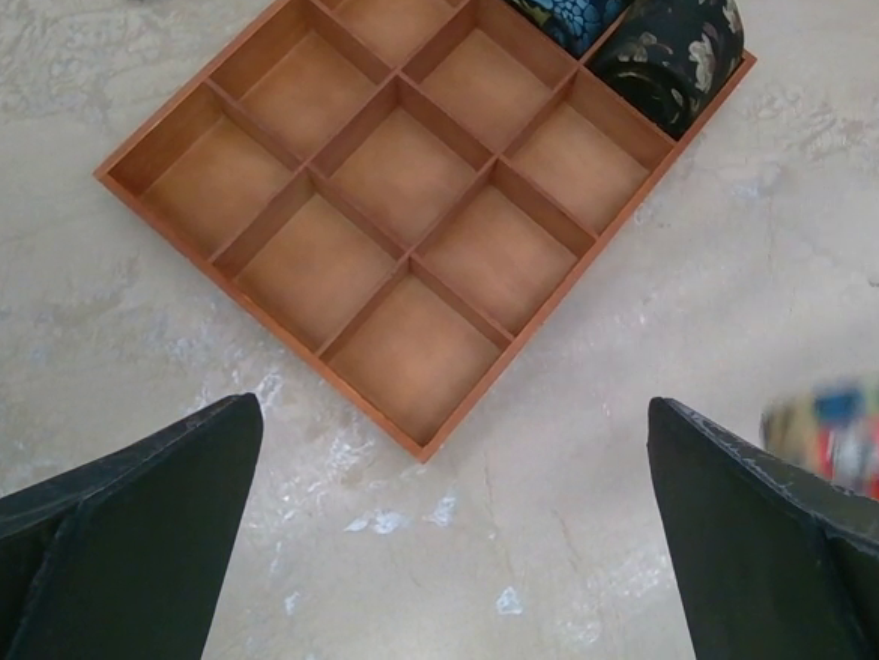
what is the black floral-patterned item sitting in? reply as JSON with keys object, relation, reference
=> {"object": "black floral-patterned item", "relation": "in", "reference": "divided wooden tray"}
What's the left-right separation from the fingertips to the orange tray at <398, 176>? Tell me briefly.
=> Estimate: 2.0 inches to the left.
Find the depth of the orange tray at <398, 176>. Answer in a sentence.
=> That's 17.4 inches.
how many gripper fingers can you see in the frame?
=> two
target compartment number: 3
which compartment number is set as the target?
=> compartment 3
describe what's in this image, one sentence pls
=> A brown wooden tray divided into square compartments sits on a mottled grey surface, with dark floral-patterned items in its upper right part, two dark gripper fingers at the bottom and a blurry colourful object at the right edge.
